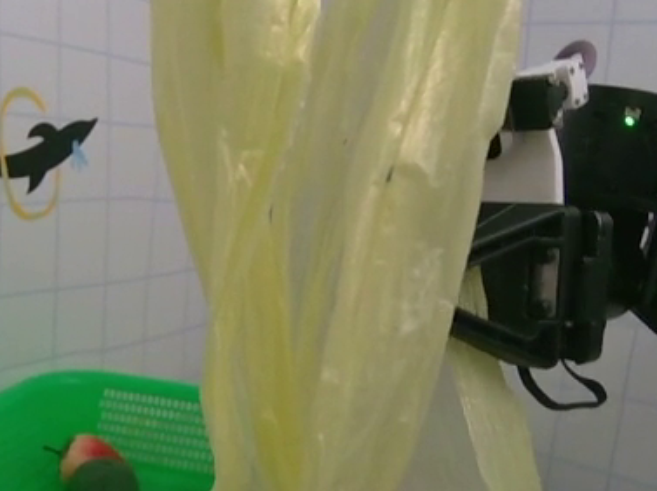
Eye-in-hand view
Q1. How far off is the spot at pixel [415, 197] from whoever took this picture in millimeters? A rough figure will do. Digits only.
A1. 79

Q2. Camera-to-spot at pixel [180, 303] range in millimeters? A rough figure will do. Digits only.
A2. 892

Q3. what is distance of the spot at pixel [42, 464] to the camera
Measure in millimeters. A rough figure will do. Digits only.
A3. 653

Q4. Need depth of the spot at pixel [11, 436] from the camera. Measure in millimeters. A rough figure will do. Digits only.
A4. 625

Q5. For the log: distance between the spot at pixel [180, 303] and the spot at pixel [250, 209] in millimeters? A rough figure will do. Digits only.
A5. 838

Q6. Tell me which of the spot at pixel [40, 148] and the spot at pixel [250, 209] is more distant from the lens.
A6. spot at pixel [40, 148]

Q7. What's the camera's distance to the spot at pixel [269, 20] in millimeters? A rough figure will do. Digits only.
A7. 79

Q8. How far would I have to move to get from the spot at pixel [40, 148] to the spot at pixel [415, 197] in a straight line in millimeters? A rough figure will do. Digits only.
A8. 668

